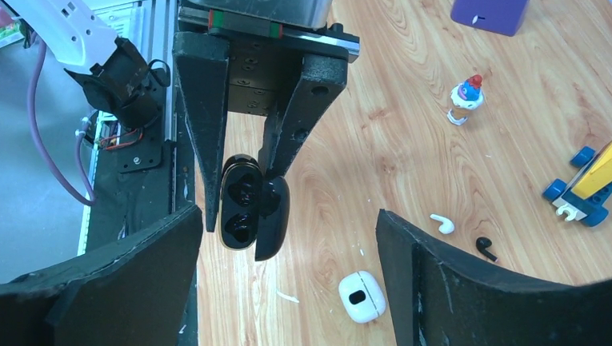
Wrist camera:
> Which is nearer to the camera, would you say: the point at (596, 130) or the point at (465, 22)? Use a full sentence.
Of the point at (465, 22) and the point at (596, 130), the one nearer the lens is the point at (596, 130).
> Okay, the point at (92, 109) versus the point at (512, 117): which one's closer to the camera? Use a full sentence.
From the camera's viewpoint, the closer of the point at (92, 109) and the point at (512, 117) is the point at (512, 117).
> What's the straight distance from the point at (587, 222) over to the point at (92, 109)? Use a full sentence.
The actual distance between the point at (587, 222) and the point at (92, 109) is close to 0.739m.
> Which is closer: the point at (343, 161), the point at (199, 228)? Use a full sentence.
Of the point at (343, 161) and the point at (199, 228), the one in front from the camera's view is the point at (199, 228).
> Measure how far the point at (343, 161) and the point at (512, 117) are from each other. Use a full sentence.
Measured in 3D, the distance from the point at (343, 161) to the point at (512, 117) is 0.251m.
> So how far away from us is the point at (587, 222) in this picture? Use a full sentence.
The distance between the lens and the point at (587, 222) is 0.402m.
